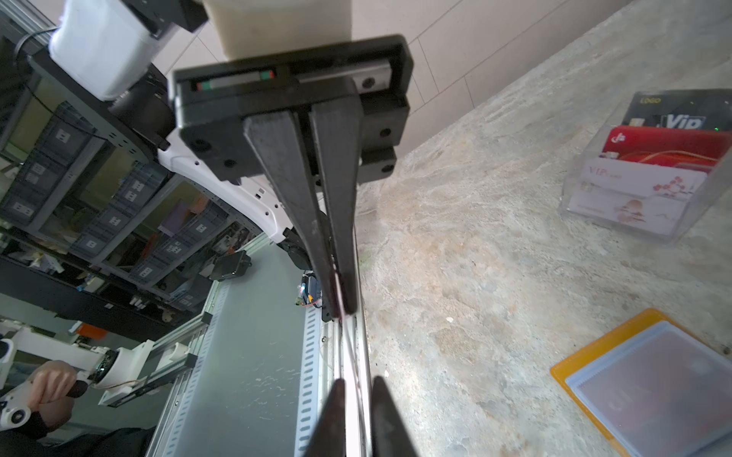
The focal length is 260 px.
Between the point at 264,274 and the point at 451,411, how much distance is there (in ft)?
1.812

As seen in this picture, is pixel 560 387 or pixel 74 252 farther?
pixel 74 252

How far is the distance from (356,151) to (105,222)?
108.42 inches

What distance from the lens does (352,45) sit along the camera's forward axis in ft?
0.340

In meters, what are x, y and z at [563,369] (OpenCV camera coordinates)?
(0.202, 0.110, 0.245)

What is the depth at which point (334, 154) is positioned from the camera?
0.097m

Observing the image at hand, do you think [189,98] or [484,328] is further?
[484,328]

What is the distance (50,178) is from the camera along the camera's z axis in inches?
71.77

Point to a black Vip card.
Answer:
(681,118)

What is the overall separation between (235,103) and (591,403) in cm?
32.6

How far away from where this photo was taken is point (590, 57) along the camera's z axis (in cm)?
45.1

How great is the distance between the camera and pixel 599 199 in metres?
0.294

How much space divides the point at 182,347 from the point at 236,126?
825 mm

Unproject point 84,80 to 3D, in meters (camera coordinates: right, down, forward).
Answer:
(-0.246, -0.144, 0.236)

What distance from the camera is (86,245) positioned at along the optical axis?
2165 mm

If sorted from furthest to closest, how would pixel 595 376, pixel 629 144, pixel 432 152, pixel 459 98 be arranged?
pixel 459 98
pixel 432 152
pixel 629 144
pixel 595 376

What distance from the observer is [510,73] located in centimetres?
58.9

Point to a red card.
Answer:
[665,144]

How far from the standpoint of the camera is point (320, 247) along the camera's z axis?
0.326ft

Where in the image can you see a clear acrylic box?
(618, 221)
